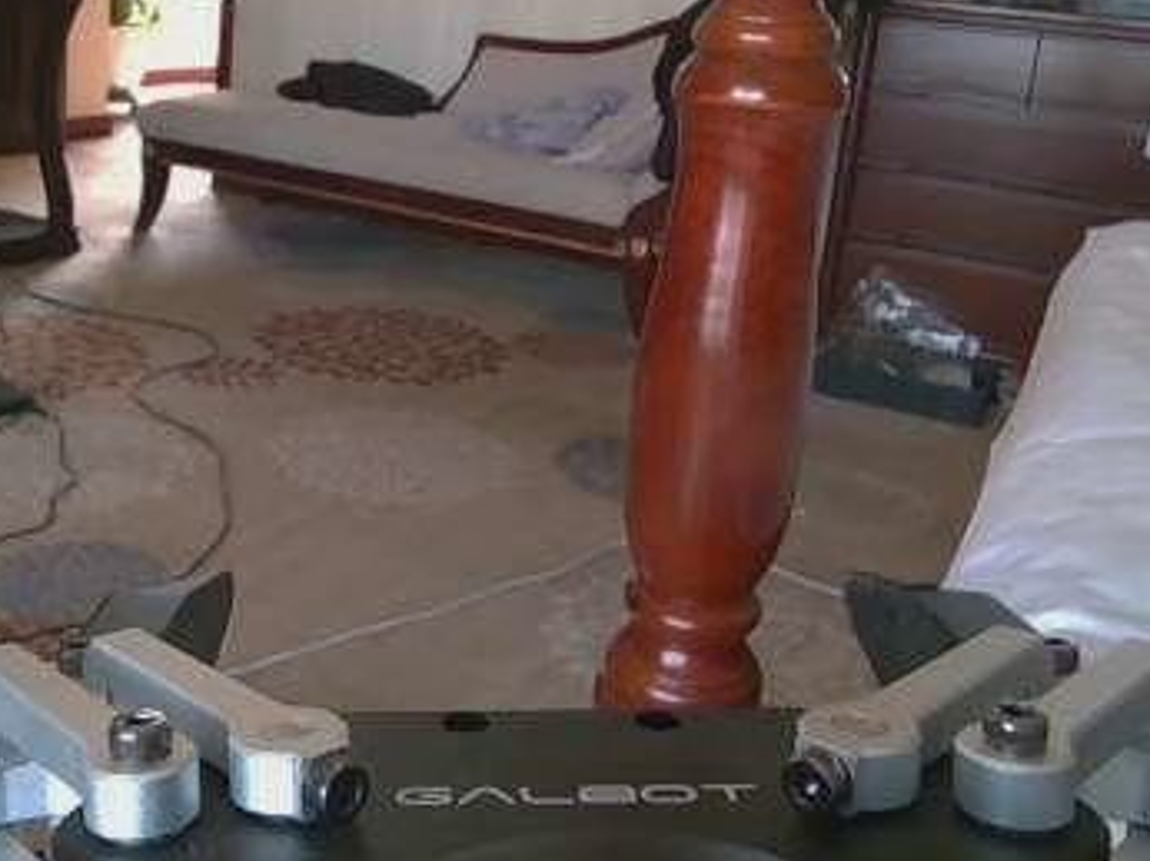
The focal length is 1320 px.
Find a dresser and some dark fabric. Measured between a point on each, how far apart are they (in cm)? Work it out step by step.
Dresser: at (995, 127), depth ≈ 298.3 cm
Dark fabric: at (360, 88), depth ≈ 399.4 cm
Offset across the image ≈ 154.8 cm
Depth offset = 399.4 - 298.3 = 101.1 cm
Distance = √(offset across the image² + depth offset²) = √(154.8² + 101.1²) = 184.9 cm
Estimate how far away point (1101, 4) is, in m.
2.888
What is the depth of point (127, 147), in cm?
482.9
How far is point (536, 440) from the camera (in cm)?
247.0
